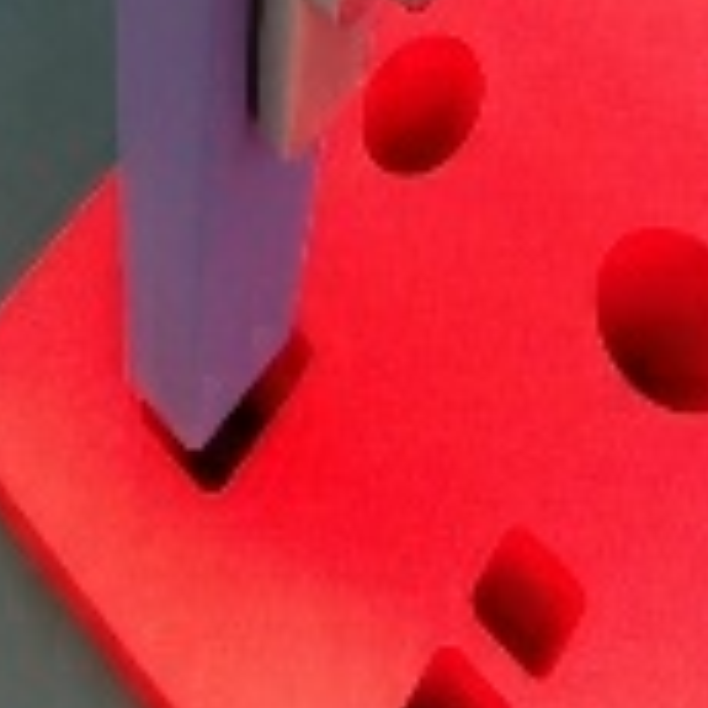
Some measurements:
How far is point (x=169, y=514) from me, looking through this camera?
approx. 200mm
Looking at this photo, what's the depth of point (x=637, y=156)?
approx. 242mm
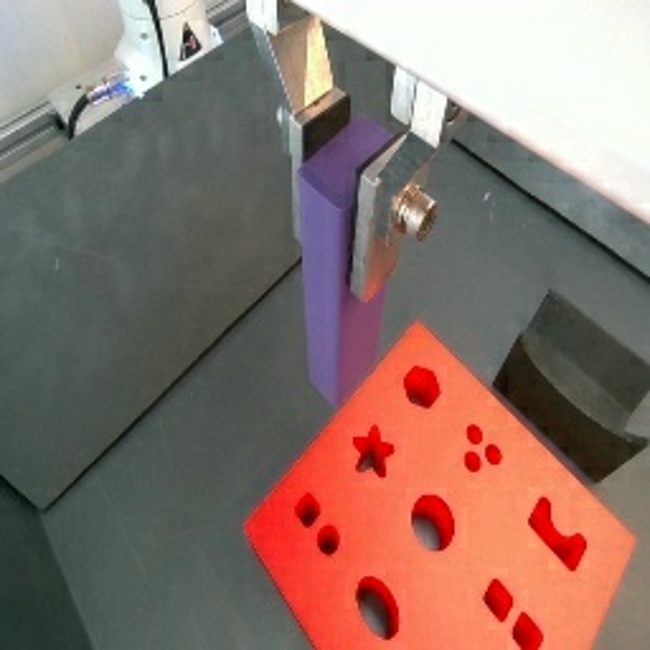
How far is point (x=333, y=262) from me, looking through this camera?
approx. 139mm
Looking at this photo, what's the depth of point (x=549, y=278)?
approx. 495mm
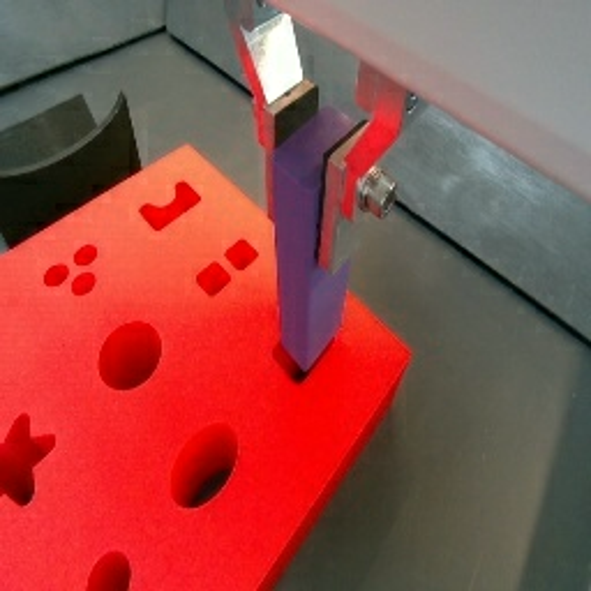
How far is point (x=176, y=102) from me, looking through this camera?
approx. 431mm
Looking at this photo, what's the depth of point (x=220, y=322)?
approx. 220mm
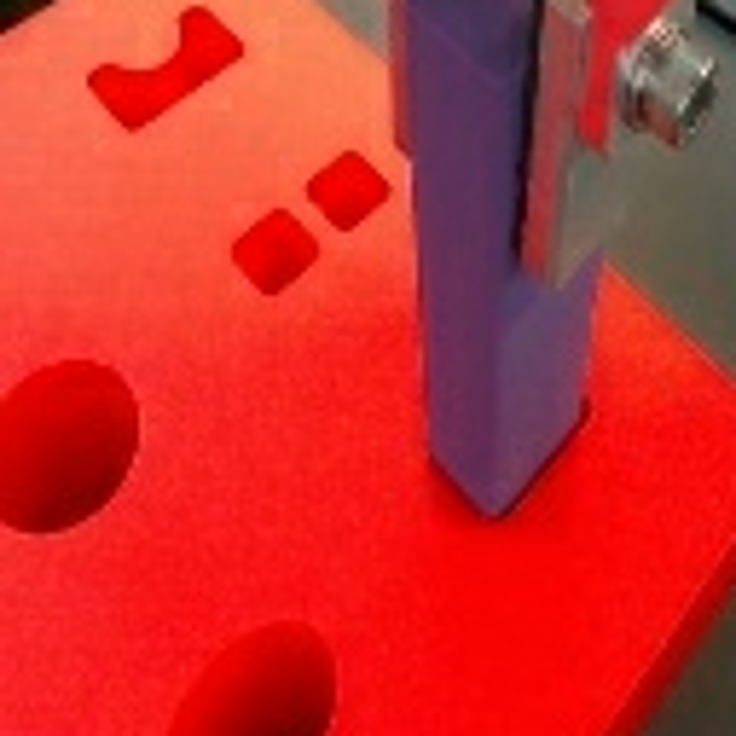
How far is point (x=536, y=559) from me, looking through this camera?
approx. 188mm
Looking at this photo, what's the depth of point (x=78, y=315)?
approx. 224mm
